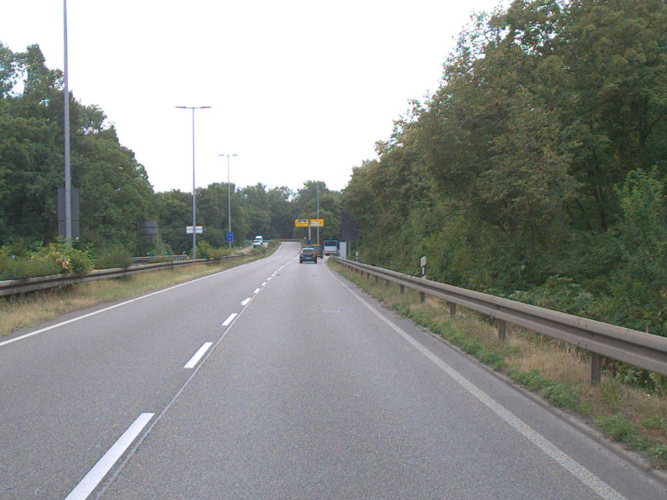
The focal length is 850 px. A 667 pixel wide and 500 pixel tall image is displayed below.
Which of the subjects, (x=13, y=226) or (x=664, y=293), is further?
(x=13, y=226)

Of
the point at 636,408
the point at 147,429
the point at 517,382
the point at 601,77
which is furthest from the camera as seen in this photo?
the point at 601,77

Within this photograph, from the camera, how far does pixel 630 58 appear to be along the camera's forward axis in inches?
1193

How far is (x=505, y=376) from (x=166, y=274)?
2985 cm

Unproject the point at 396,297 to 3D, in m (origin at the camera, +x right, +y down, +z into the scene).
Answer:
(1.72, 1.24, 23.35)

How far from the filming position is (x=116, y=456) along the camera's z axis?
6.23 metres

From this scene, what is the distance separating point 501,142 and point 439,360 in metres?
15.2

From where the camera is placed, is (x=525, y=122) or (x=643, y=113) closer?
(x=525, y=122)

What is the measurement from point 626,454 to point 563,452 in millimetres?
468

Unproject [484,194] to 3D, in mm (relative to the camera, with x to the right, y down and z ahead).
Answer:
(4671, -1644, 26682)

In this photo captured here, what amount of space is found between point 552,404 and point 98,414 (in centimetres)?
437

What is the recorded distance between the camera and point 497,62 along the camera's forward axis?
104 feet

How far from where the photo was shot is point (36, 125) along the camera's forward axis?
72.4 metres

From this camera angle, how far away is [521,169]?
84.2 feet

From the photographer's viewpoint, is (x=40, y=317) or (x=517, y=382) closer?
(x=517, y=382)

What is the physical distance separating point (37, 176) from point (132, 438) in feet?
222

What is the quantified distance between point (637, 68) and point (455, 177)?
21.5 ft

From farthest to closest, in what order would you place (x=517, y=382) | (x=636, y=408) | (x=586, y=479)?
1. (x=517, y=382)
2. (x=636, y=408)
3. (x=586, y=479)

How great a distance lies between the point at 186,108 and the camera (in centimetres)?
5508

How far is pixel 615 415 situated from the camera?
7419mm

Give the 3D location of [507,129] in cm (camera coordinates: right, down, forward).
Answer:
(564, -375, 2796)

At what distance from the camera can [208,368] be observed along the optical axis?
10.9 m

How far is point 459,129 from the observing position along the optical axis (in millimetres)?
27003
